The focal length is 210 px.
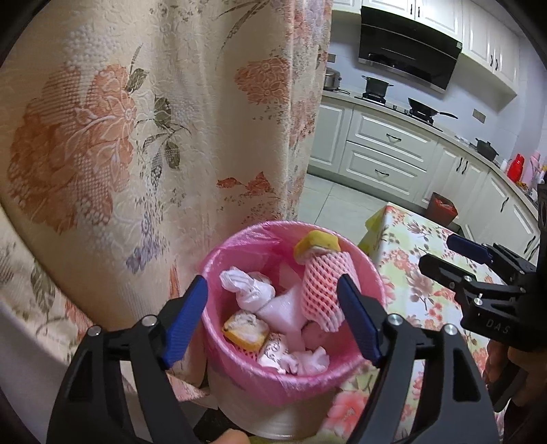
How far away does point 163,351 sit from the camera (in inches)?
2.42

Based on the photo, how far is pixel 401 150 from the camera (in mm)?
1364

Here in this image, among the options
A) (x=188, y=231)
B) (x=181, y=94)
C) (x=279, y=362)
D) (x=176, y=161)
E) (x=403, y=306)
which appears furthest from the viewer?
(x=403, y=306)

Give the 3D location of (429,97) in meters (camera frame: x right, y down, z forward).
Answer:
(1.509, -1.222, 1.316)

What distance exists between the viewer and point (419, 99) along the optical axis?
138.3 centimetres

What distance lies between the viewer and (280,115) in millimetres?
253

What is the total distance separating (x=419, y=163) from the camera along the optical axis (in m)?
1.340

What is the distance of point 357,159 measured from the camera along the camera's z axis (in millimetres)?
1599

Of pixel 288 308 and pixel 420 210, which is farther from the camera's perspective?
pixel 420 210

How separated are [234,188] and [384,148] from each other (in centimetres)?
157.5

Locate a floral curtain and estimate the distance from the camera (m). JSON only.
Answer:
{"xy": [137, 136], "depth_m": 0.117}

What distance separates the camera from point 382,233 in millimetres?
453

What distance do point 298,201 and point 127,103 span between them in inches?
23.16

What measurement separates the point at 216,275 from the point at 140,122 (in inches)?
8.08

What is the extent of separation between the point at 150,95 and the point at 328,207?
150.9cm

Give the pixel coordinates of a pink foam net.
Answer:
(322,290)

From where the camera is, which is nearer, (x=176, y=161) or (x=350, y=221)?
(x=176, y=161)

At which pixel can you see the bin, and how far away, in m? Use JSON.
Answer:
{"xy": [241, 383], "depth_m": 0.174}

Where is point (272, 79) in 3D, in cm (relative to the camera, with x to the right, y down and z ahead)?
(0.0, -17.7, 21.3)

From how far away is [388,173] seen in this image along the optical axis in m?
1.527
